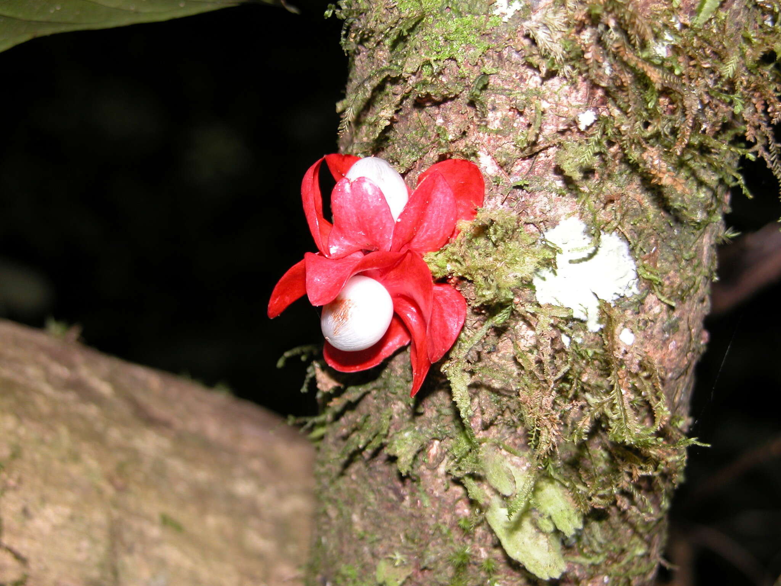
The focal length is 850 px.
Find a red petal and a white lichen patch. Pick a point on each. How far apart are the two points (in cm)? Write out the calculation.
Red petal: pixel (341, 271), depth ≈ 14.5 cm
White lichen patch: pixel (586, 272), depth ≈ 15.2 cm
Offset in the image plane ≈ 4.3 cm
Depth offset = 15.2 - 14.5 = 0.7 cm
Straight-line distance = √(offset in the image plane² + depth offset²) = √(4.3² + 0.7²) = 4.4 cm
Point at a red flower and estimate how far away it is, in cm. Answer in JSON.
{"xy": [383, 258], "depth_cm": 14.5}
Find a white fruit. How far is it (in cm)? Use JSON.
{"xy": [357, 315], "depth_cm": 14.5}
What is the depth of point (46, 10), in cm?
16.4
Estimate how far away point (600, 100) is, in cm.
14.6
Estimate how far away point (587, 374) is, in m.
0.15
